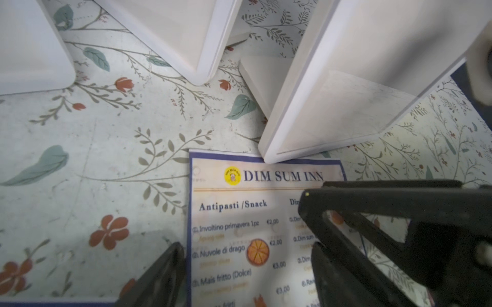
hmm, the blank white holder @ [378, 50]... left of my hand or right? right
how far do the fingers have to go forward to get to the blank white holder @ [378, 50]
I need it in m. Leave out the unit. 0.043
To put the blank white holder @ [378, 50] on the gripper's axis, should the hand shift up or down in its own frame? up
